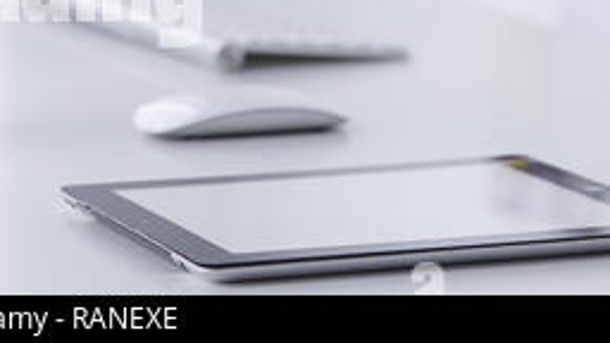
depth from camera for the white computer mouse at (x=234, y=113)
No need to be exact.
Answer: The white computer mouse at (x=234, y=113) sits about 57 inches away.
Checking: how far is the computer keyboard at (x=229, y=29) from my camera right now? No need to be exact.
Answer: The camera is 65 inches from the computer keyboard at (x=229, y=29).
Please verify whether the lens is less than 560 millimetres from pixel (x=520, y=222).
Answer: No.
